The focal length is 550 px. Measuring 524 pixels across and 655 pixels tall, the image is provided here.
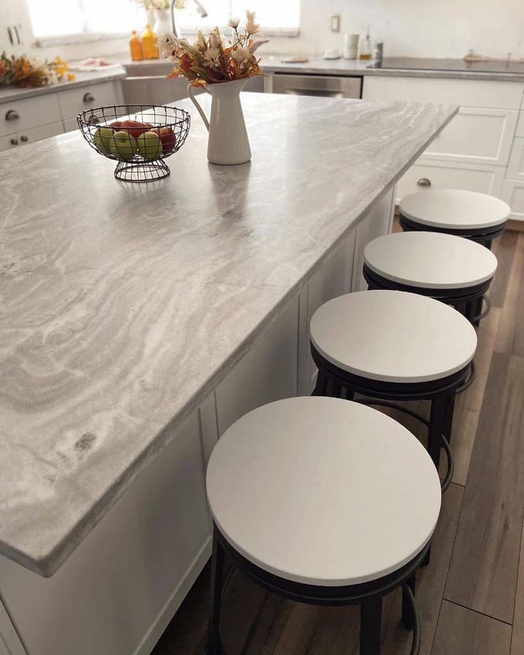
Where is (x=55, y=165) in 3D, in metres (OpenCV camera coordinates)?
(-0.65, -0.51, 1.72)

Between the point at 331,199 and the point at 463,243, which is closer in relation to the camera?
the point at 331,199

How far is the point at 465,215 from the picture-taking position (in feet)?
6.63

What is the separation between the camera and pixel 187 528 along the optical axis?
1.27m

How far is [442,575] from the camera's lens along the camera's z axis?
4.93 ft

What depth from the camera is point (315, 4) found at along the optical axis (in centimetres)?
414

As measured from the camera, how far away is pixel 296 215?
1.32 meters

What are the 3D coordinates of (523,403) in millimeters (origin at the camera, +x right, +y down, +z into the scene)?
(1005, 294, 2105)

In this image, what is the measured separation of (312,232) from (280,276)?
23 centimetres

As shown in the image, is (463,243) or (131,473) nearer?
(131,473)

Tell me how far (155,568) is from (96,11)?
4.68m

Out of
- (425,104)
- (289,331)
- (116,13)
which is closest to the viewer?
(289,331)

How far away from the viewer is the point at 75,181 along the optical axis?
158cm

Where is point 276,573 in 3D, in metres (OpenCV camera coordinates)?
(0.02, 0.36, 0.80)

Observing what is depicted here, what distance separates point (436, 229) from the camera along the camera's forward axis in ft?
6.58

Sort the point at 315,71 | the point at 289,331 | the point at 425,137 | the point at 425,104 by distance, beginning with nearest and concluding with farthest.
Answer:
the point at 289,331
the point at 425,137
the point at 425,104
the point at 315,71

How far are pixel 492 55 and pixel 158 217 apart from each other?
3.45m

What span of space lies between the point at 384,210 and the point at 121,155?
127 cm

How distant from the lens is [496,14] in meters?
3.64

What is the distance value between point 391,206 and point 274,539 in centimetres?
190

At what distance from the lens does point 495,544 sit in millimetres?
1585

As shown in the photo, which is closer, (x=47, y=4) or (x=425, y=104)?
(x=425, y=104)

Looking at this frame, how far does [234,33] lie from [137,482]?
1.17m
